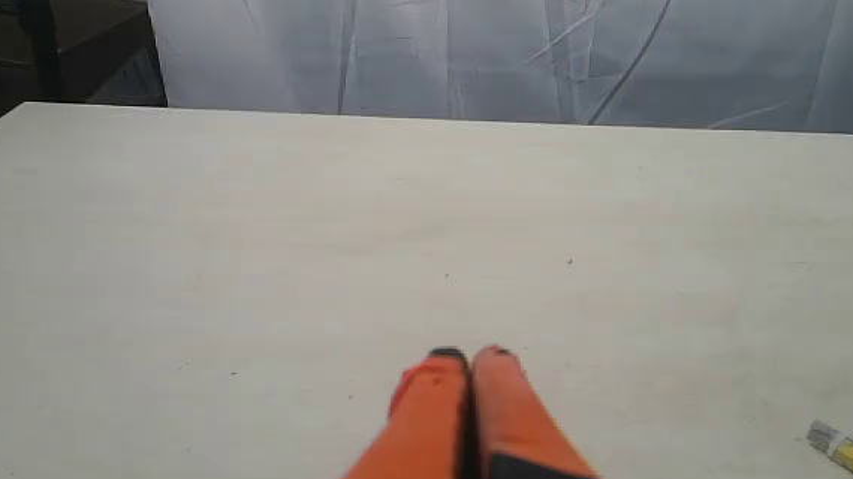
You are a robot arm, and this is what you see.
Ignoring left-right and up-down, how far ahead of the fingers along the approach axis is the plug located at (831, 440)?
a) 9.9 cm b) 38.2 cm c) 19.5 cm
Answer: c
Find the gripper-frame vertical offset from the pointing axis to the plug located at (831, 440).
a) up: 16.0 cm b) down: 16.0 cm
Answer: b
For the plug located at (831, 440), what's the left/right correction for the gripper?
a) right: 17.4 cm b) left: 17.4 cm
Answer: a
